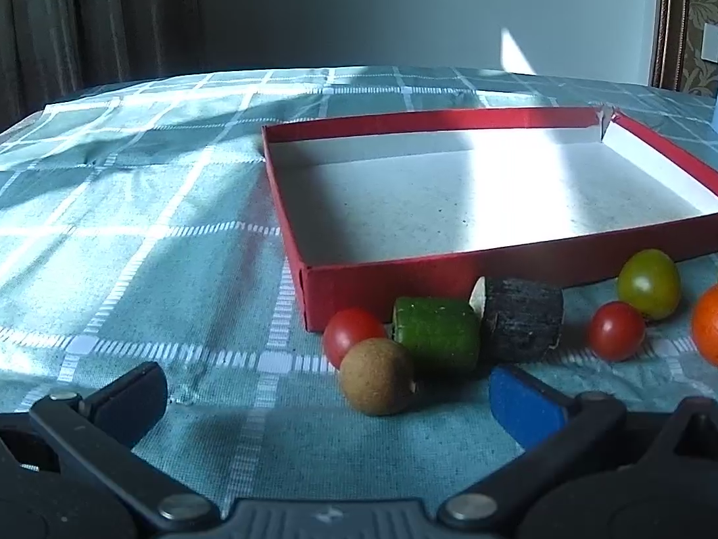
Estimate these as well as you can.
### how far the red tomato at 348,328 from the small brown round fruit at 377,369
3.1 cm

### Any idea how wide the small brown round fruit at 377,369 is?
2.5 cm

